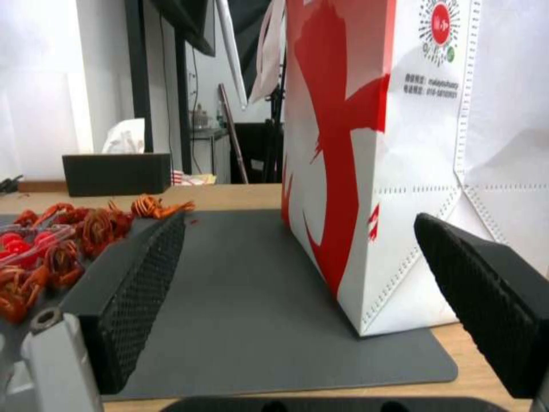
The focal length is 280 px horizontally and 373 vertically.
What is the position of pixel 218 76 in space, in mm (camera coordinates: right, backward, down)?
(-560, -2679, -949)

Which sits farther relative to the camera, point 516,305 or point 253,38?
point 253,38

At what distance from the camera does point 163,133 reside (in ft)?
3.766

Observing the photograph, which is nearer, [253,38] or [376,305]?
[376,305]

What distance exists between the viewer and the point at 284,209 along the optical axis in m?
0.456

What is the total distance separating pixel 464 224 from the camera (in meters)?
0.240

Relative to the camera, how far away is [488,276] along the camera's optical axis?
0.086 meters

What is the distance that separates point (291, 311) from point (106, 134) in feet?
2.696

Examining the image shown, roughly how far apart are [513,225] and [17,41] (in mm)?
1063

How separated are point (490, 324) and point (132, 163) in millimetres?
748

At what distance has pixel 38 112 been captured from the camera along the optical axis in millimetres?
720

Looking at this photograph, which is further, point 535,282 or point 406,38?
point 406,38

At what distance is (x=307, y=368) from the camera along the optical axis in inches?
8.21

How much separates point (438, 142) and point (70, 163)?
0.780 metres

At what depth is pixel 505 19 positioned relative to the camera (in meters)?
0.212

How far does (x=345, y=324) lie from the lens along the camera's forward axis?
0.250 m

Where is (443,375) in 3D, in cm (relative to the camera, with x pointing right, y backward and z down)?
(12.2, -20.1, 9.2)

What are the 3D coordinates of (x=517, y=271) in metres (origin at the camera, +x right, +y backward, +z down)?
(0.073, -0.084, 0.015)

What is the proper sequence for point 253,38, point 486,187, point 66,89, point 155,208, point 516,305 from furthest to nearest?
1. point 253,38
2. point 66,89
3. point 155,208
4. point 486,187
5. point 516,305

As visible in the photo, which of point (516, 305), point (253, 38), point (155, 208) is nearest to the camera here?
point (516, 305)

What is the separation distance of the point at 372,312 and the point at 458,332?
84 millimetres

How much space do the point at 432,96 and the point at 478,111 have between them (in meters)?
0.047

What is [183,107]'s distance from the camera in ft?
4.295
